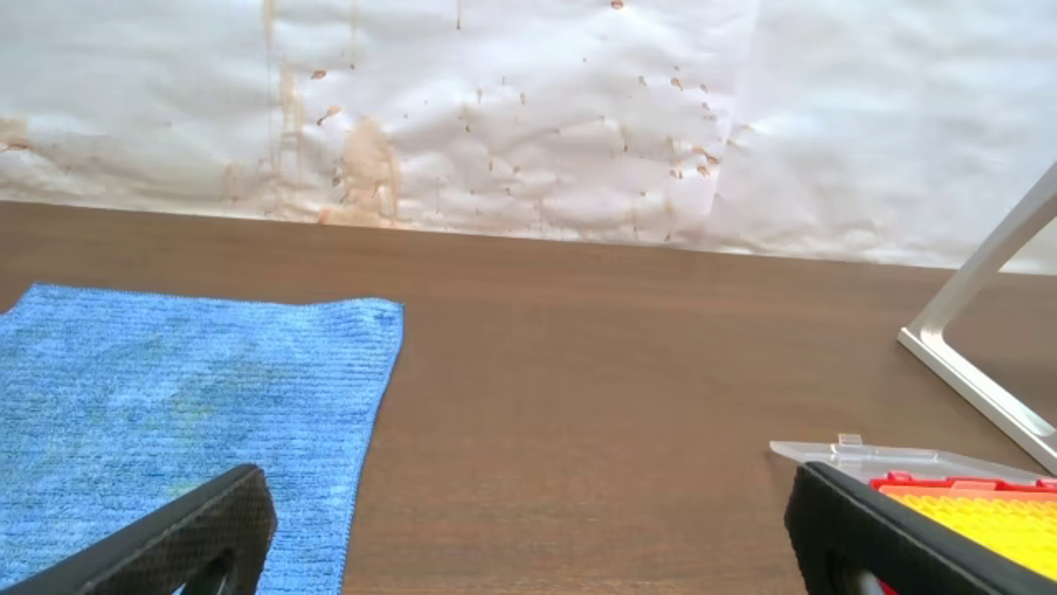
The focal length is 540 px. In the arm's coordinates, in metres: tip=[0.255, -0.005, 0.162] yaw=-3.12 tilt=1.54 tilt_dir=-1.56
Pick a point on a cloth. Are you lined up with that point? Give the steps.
Cloth: pixel (167, 415)
Where the gripper would land, going straight down: below the image
Offset right in the image ≈ -0.205 m
Offset up in the image ≈ 0.166 m
Image right, in the arm's axes = (cos(yaw), sin(yaw)) = (cos(-3.12), sin(-3.12)) = (-1.000, -0.022)
Image up, in the arm's axes = (-sin(yaw), cos(yaw)) = (0.022, -1.000)
Move = offset right × image right + offset up × image up = -0.205 × (-1.000, -0.022) + 0.166 × (0.022, -1.000) = (0.209, -0.161) m
New position = tip + move = (0.255, -0.005) + (0.209, -0.161) = (0.464, -0.166) m
Length of the move = √(0.209² + (-0.161)²) = 0.264 m
Lined up (within 0.02 m)? 0.264 ≥ 0.02, so no
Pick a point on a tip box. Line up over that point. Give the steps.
Tip box: pixel (942, 498)
Where the gripper would land, going straight down: below the image
Offset right in the image ≈ 0.209 m
Offset up in the image ≈ 0.122 m
Image right, in the arm's axes = (cos(yaw), sin(yaw)) = (cos(-3.12), sin(-3.12)) = (-1.000, -0.022)
Image up, in the arm's axes = (-sin(yaw), cos(yaw)) = (0.022, -1.000)
Move = offset right × image right + offset up × image up = 0.209 × (-1.000, -0.022) + 0.122 × (0.022, -1.000) = (-0.206, -0.127) m
New position = tip + move = (0.255, -0.005) + (-0.206, -0.127) = (0.049, -0.132) m
Length of the move = √((-0.206)² + (-0.127)²) = 0.242 m
Lined up already (within 0.02 m)? 0.242 ≥ 0.02, so no
